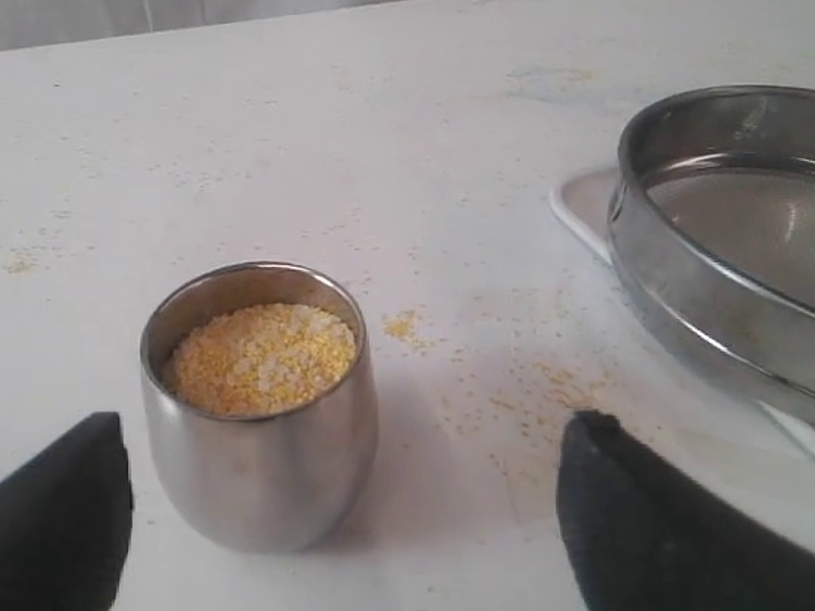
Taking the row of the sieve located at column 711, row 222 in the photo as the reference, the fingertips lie below it.
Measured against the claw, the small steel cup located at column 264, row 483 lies left.
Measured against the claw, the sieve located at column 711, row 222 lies right.
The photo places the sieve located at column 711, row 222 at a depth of 15 inches.
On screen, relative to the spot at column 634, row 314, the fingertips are lower.
